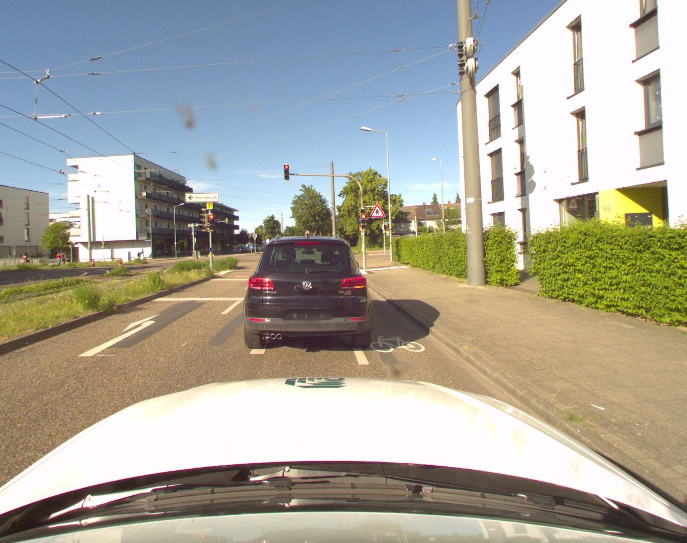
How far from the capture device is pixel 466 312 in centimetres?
734

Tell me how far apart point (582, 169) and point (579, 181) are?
1.55 feet

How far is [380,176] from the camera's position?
5121 centimetres

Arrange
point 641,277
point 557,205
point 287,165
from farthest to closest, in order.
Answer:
point 287,165, point 557,205, point 641,277

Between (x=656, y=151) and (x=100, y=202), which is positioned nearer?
(x=656, y=151)

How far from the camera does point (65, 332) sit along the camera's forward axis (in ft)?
20.0

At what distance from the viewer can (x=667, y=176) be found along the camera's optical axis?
9488mm

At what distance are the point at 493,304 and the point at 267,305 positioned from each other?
5185mm

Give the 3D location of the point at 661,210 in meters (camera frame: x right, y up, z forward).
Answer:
(8.92, 1.77, 11.15)

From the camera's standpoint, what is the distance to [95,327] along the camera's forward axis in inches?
254

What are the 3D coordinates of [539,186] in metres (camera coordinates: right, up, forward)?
(7.28, 3.21, 14.28)

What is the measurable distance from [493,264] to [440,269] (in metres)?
3.91

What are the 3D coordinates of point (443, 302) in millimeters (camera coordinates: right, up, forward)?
(2196, -648, 8577)

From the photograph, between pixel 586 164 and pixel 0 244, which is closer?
pixel 586 164

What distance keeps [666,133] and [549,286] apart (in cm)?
495

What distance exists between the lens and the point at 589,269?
7.37 metres

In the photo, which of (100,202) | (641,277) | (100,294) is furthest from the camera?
(100,202)

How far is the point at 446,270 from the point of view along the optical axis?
14.6 m

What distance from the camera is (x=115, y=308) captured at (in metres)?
7.80

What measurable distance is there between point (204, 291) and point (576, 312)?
9728 millimetres

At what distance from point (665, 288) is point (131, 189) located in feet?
202

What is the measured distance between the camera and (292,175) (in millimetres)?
19241

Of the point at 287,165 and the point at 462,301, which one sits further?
the point at 287,165
